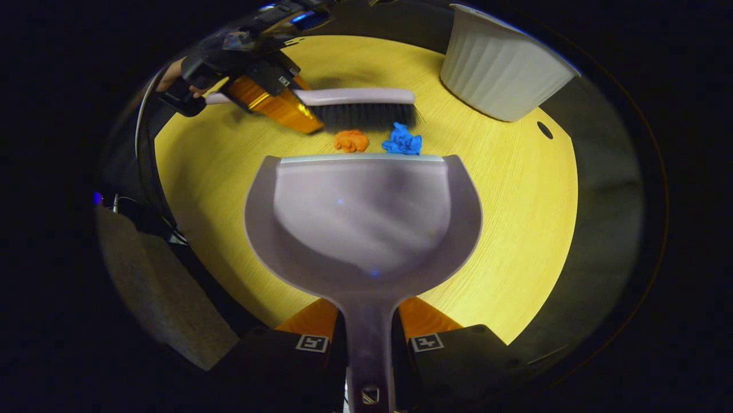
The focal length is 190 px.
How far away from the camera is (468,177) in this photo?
0.143 m

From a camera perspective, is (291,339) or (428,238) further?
(428,238)

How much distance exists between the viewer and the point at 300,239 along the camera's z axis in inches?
6.22

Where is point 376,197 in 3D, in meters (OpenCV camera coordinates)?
(0.008, -0.015, 0.171)

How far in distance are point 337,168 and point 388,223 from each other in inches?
3.10

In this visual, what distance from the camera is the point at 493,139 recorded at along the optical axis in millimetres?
206

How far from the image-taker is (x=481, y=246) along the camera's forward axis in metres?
0.179

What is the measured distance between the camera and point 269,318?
0.168 metres

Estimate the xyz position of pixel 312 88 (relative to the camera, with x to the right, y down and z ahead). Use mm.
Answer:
(-94, -239, 237)

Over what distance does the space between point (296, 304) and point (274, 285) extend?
35 mm

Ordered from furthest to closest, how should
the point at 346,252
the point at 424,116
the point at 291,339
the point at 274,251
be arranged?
the point at 424,116 > the point at 346,252 > the point at 274,251 > the point at 291,339

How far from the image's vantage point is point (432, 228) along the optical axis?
16.2 centimetres

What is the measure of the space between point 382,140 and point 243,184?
19.5 centimetres

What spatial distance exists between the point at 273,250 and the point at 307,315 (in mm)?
66

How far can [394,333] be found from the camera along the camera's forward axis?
3.06 inches

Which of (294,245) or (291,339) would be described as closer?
(291,339)

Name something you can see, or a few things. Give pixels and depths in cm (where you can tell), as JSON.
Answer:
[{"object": "lilac dustpan", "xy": [361, 217], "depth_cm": 16.8}, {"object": "blue scrap", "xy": [402, 141], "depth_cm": 18.3}, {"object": "white ribbed garbage bin", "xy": [504, 69]}, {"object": "broom", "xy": [355, 97], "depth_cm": 15.0}, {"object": "orange scrap", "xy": [351, 141], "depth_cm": 19.6}]

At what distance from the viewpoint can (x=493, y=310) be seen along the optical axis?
0.527ft
